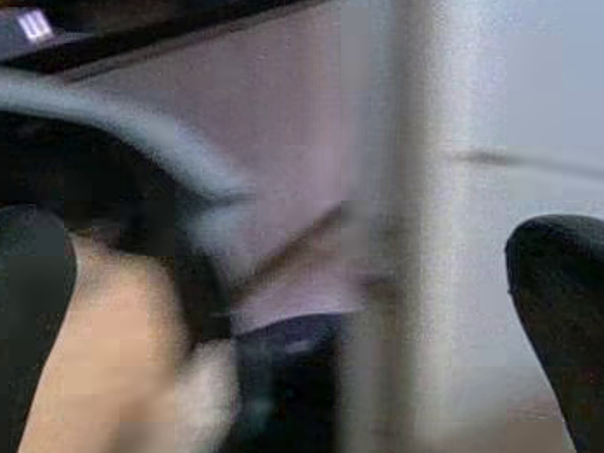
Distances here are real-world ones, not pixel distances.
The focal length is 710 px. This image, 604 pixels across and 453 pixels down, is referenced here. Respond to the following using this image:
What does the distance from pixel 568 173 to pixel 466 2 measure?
0.266ft

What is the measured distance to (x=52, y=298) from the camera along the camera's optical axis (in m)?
0.094

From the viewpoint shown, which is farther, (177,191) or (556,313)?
(177,191)

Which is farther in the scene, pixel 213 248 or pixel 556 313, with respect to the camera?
pixel 213 248

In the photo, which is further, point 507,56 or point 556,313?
point 507,56

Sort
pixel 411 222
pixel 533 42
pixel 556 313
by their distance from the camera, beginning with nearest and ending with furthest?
pixel 556 313, pixel 533 42, pixel 411 222

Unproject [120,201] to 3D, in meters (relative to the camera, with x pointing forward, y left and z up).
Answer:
(0.295, 0.077, 0.011)

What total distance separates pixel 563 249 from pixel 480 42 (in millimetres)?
214

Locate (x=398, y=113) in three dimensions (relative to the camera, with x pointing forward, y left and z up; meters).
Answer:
(0.310, -0.042, 0.050)

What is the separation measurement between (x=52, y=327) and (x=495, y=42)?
23.8cm

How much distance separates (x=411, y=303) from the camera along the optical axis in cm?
35.5

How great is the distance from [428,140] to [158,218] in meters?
0.122

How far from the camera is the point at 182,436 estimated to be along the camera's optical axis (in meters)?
0.309

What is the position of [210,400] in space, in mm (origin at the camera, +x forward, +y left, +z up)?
(327, 42, -79)

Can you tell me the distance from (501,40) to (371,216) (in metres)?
0.099

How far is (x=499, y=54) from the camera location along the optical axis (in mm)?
287

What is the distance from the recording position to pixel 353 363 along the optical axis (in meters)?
0.384

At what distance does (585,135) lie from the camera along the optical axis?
287mm

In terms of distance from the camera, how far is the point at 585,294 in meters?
0.087

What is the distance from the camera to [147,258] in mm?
292

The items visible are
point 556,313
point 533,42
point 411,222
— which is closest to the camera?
point 556,313

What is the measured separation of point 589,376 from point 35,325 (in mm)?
67

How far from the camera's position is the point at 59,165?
0.302 m
